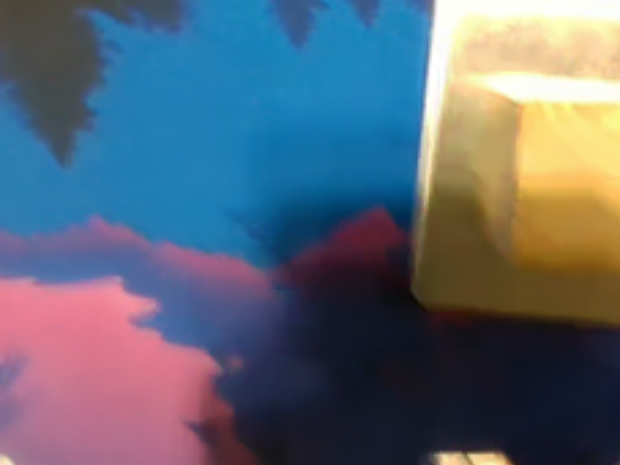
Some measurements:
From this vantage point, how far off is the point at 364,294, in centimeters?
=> 42.7 centimeters
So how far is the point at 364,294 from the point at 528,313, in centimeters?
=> 5.6 centimeters
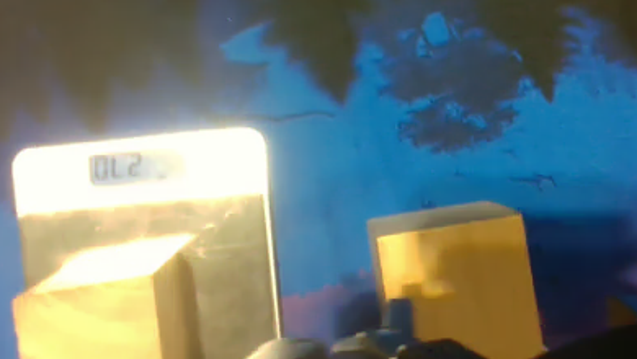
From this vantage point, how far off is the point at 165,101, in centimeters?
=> 33.9 centimeters
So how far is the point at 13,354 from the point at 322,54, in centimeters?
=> 19.0 centimeters
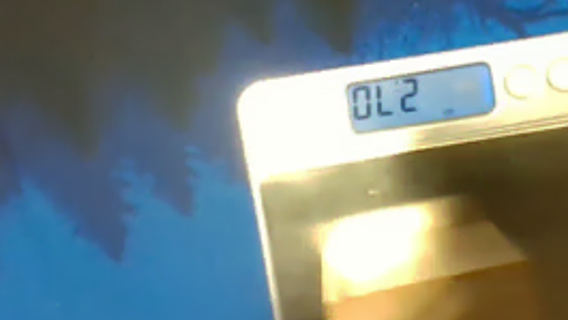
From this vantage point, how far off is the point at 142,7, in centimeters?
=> 28.9 centimeters
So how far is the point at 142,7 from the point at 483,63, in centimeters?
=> 10.2 centimeters
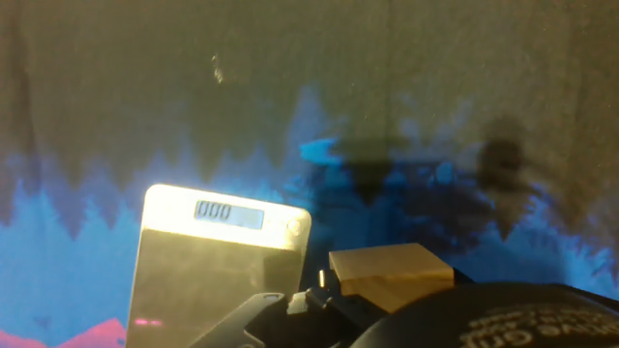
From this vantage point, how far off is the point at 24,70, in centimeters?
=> 26.9 centimeters
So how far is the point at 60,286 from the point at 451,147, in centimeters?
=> 27.5 centimeters
